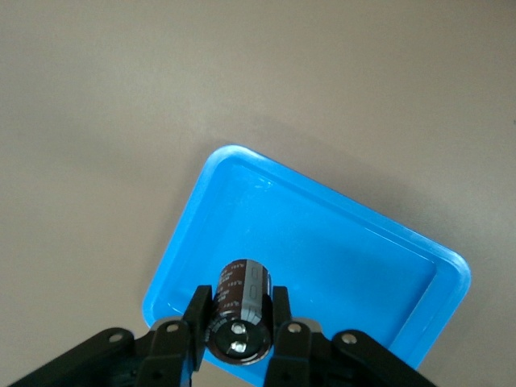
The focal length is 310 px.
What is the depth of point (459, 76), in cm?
34.9
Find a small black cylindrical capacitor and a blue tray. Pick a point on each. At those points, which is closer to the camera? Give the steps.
Small black cylindrical capacitor: at (239, 334), depth ~ 13.6 cm
Blue tray: at (357, 270), depth ~ 39.0 cm
Comparison: 13.6 < 39.0
Answer: small black cylindrical capacitor
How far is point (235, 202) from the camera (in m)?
0.392
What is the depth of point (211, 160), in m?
0.360
